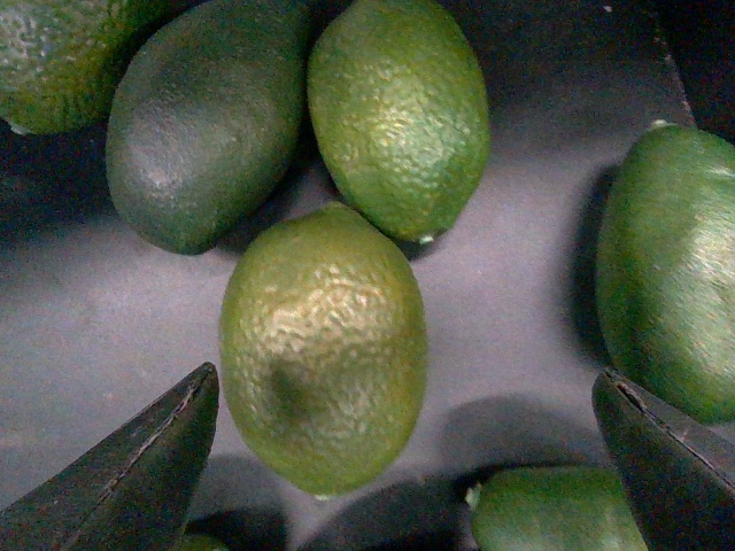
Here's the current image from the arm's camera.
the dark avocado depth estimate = 5 in
